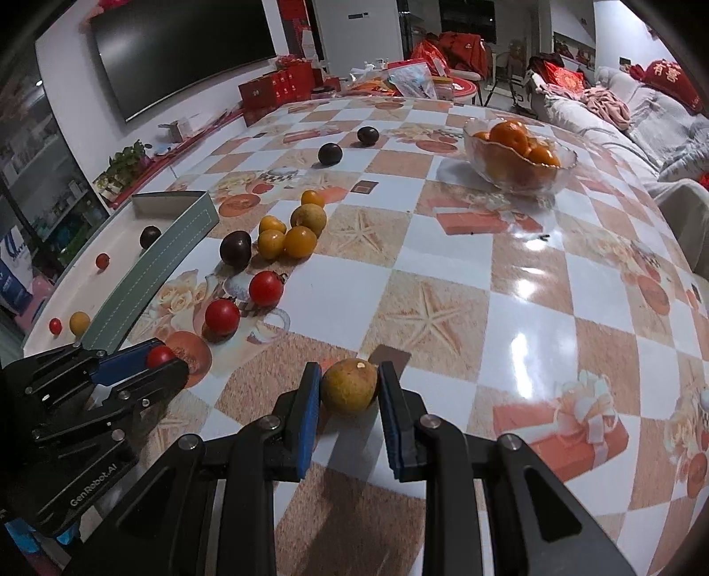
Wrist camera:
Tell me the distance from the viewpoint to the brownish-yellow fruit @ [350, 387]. Its depth is about 104 mm.
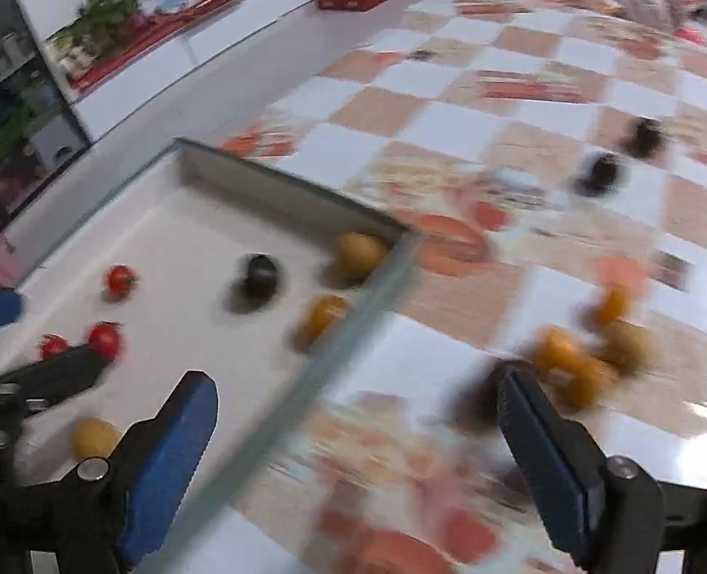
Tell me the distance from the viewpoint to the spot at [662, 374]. Its depth is about 176 mm.
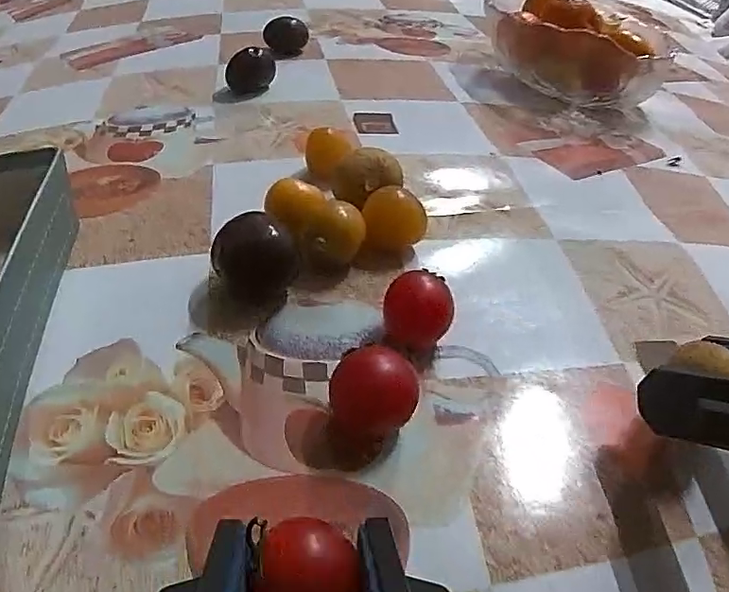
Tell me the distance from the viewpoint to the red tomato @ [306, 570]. Its depth is about 102 mm.
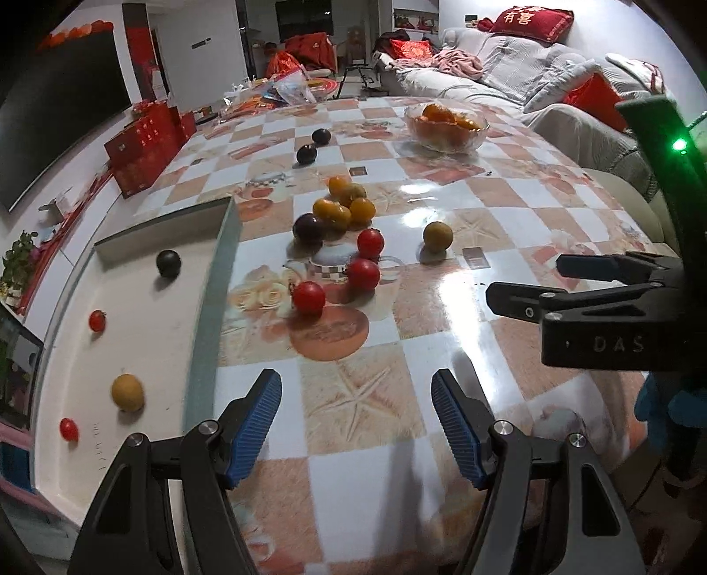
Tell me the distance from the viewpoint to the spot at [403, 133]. Its depth is about 378 mm.
